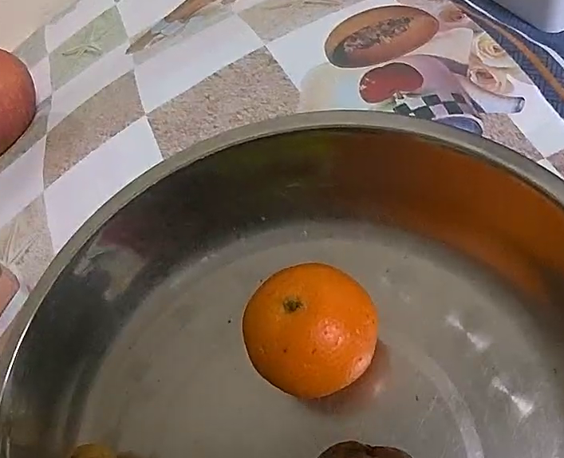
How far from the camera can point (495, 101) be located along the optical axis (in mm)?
185

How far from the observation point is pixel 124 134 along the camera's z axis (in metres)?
0.239

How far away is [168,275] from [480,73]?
0.152m

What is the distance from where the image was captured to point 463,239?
152 millimetres

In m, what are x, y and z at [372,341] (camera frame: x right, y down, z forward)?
(0.025, 0.031, 0.133)

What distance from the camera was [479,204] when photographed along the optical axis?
146 millimetres

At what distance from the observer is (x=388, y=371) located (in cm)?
14.7

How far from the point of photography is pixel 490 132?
0.588 feet

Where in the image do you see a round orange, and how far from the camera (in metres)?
(311, 330), 0.128 metres

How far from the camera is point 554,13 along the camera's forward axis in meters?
0.199

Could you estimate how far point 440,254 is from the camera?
15.7 cm

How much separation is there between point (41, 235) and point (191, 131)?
0.090 meters

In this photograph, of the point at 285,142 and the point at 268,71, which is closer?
the point at 285,142

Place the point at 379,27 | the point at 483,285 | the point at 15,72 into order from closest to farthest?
the point at 483,285 < the point at 379,27 < the point at 15,72

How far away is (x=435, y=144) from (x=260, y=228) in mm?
71

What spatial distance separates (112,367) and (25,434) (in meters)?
0.044

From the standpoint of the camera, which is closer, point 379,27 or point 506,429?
point 506,429

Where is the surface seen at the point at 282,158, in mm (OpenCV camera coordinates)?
(0, -25, 174)
